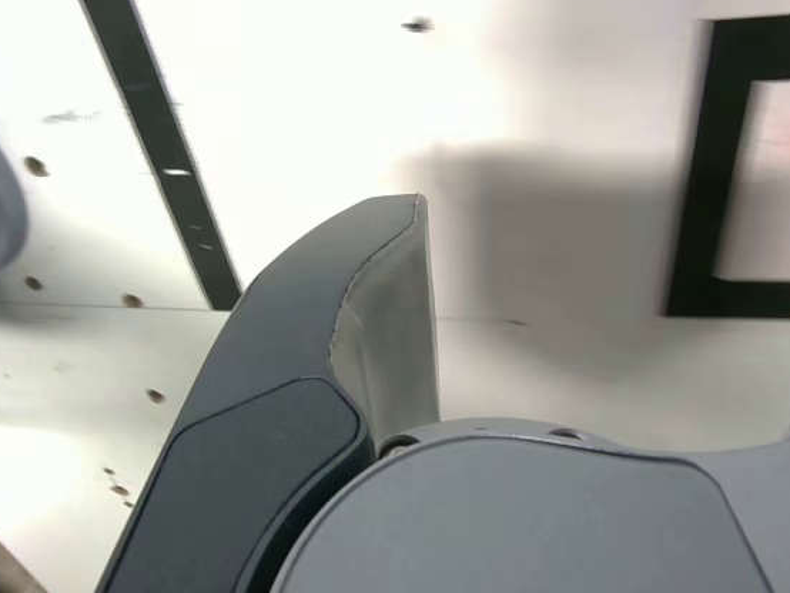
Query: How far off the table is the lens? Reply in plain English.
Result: The camera is at 17.2 cm.
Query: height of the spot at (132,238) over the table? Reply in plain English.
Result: It's 0.0 cm up.
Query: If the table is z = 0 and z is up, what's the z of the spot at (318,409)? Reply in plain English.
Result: Its height is 12.8 cm.
